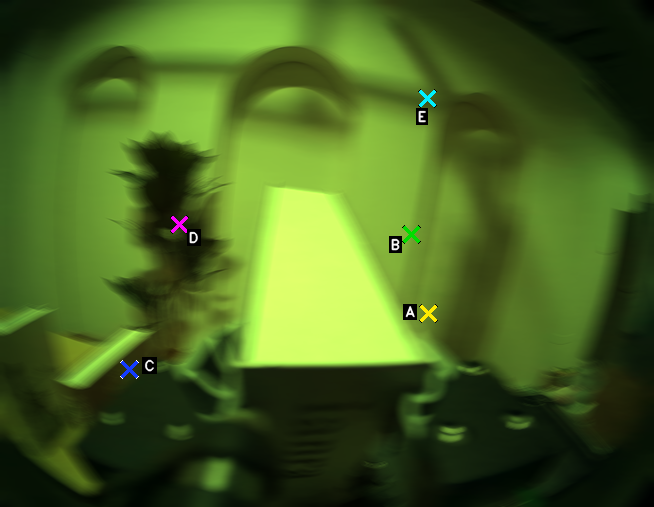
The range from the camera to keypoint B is 5.1 ft.
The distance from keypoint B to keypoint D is 4.6 ft.
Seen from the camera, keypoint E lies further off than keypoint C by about 3.5 ft.
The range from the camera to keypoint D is 4.6 ft.
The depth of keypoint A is 6.1 ft.
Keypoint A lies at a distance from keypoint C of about 6.3 ft.
